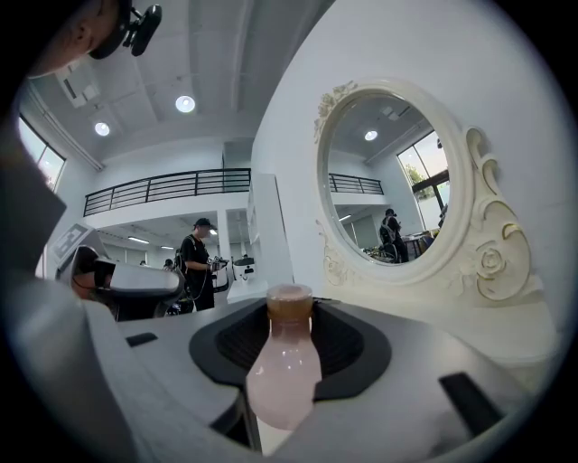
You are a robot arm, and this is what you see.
Say the depth of the surface at (285, 127). (in feet) Answer: 3.1 feet from the camera.
Check whether the surface at (225, 240) lies at a greater depth than the surface at (230, 217). Answer: No.
What distance is the surface at (326, 162) from the camera at? (in feet) Answer: It's about 1.8 feet away.
please estimate depth for the surface at (186, 141)
(in feet) Answer: The camera is 10.6 feet from the surface at (186, 141).
Camera distance of the surface at (313, 332)? (in feet) Answer: That's 0.3 feet.
